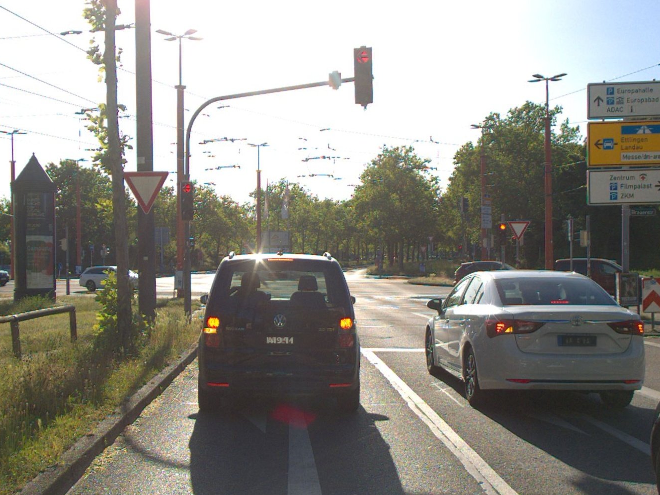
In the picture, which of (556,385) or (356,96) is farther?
(356,96)

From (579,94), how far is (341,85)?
8.79 metres

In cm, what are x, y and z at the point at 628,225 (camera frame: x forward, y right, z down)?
(7394, 2690, -188)

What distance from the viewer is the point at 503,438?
7.39 metres

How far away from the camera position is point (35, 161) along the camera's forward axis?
97.7 feet

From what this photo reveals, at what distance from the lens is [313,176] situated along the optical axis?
3690cm

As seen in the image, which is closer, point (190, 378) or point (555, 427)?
point (555, 427)

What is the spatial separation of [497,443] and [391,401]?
7.71 feet

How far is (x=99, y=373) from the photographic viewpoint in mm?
9477

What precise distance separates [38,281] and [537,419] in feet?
80.9

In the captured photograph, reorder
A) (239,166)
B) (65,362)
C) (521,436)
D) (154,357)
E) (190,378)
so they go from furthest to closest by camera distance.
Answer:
(239,166), (154,357), (190,378), (65,362), (521,436)

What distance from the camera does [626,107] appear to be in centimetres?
2284

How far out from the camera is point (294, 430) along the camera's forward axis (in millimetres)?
7500

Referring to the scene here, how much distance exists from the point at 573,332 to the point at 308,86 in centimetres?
1053

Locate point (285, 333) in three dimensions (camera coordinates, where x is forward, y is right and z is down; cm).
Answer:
(802, -45, 83)

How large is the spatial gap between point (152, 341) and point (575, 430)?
7.76 meters

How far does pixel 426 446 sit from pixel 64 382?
153 inches

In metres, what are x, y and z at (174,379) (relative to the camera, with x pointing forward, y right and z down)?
(10.34, -2.03, 1.64)

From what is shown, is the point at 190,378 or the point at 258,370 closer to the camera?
the point at 258,370

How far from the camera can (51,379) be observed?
847cm

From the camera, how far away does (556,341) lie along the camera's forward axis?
27.4 ft

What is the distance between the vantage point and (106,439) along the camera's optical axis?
6.41 metres

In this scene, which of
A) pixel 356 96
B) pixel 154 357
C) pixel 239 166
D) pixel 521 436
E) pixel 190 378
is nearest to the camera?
pixel 521 436
